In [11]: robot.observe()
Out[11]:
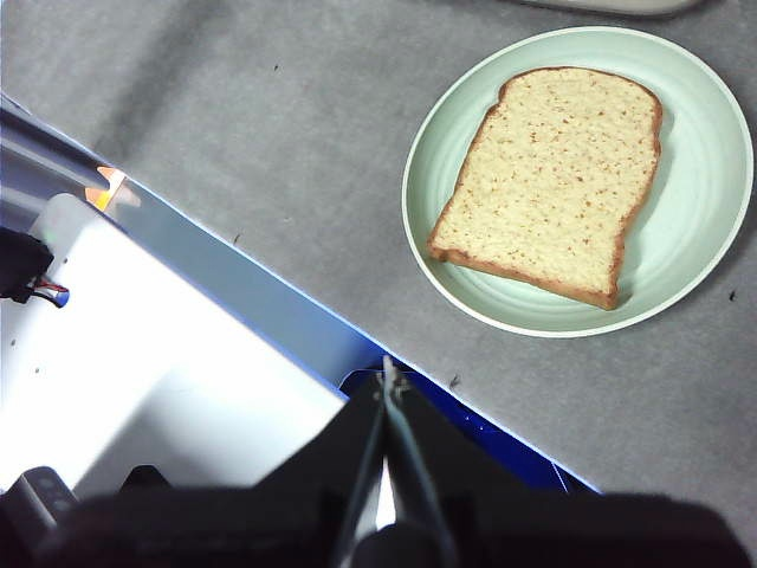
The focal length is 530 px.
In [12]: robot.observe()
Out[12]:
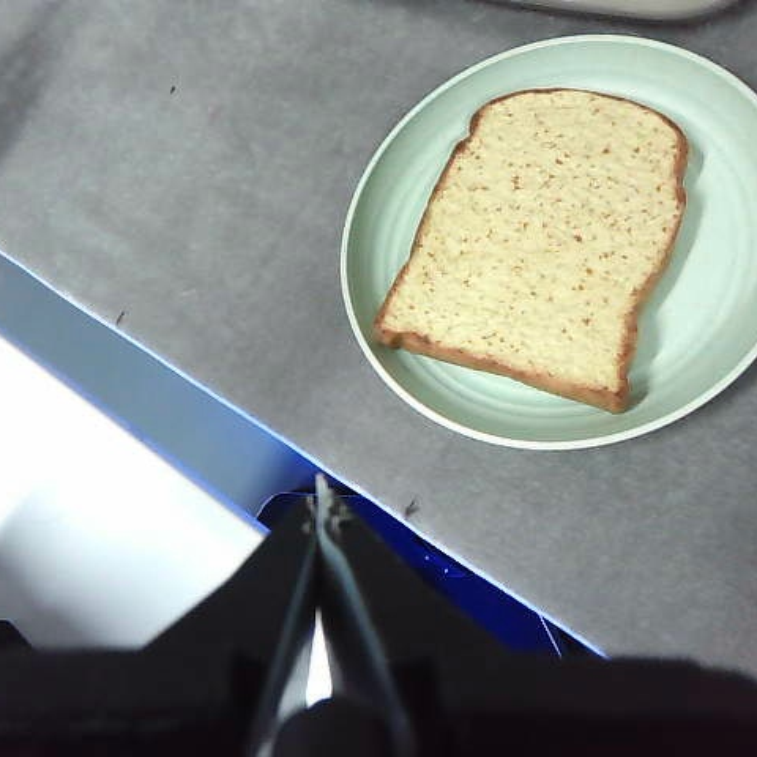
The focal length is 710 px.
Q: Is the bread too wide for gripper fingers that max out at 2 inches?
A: yes
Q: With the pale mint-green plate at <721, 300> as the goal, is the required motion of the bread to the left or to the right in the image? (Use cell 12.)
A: right
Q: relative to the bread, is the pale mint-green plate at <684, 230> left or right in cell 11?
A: right
